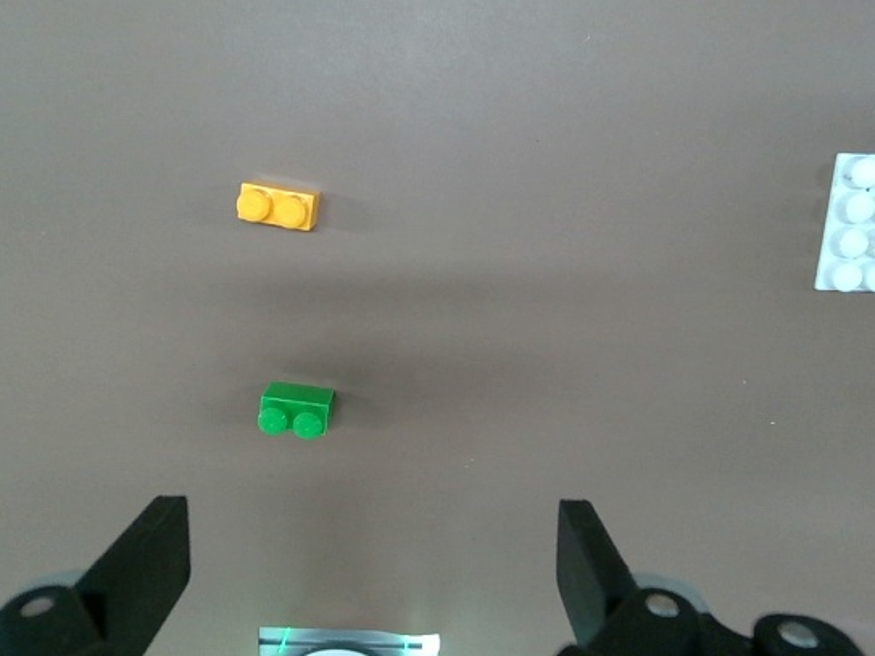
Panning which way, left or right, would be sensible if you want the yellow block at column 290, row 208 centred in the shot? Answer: left
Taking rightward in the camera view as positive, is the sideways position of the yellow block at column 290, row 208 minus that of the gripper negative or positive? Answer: negative
